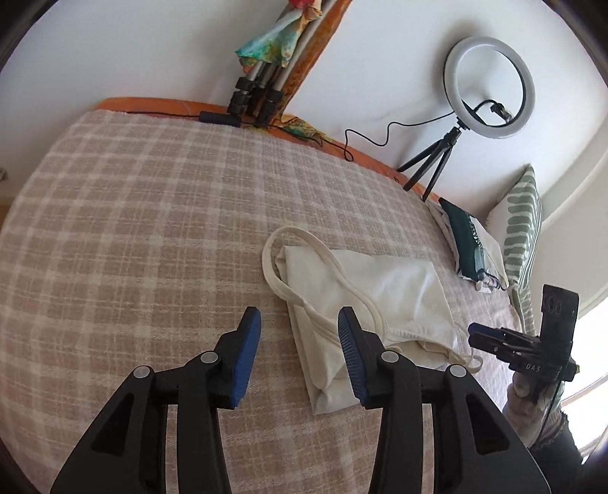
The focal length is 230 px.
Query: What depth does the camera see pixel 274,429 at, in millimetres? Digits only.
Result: 129
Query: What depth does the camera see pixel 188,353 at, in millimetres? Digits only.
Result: 136
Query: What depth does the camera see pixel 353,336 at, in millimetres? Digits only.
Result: 90
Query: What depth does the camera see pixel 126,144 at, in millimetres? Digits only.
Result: 203
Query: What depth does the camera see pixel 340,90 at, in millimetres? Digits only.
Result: 357
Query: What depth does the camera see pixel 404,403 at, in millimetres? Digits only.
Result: 52
